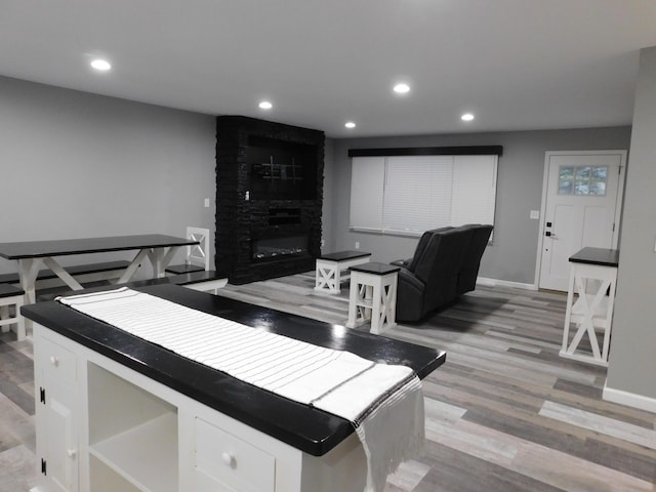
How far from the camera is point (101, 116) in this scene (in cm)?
510

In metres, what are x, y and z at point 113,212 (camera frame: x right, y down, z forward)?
(-2.44, -0.38, 5.32)

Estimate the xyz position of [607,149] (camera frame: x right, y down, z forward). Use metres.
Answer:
(3.60, -1.25, 6.03)

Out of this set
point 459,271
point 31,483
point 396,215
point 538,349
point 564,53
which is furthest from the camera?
point 396,215

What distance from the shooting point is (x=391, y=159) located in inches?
305

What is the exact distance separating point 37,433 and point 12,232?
3332mm

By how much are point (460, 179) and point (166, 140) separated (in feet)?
13.9

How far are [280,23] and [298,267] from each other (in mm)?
4900

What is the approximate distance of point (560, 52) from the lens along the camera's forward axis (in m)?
3.03

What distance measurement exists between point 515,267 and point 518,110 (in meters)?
2.56

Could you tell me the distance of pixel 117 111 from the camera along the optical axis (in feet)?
17.2

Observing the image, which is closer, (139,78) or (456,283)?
(139,78)

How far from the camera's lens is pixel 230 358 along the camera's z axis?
1392 millimetres

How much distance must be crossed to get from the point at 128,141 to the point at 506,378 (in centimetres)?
464

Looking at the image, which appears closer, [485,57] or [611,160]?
[485,57]

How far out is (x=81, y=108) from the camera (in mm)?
4918

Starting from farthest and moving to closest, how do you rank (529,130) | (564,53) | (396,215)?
(396,215) → (529,130) → (564,53)

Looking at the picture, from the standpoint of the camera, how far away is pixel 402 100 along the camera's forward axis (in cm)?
478

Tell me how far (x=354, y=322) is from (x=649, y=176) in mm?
2695

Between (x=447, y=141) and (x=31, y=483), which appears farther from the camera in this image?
(x=447, y=141)

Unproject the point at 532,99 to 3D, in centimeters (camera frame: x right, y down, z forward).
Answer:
(198, -141, 452)

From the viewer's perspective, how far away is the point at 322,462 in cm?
105

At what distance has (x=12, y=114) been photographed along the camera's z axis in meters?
4.40
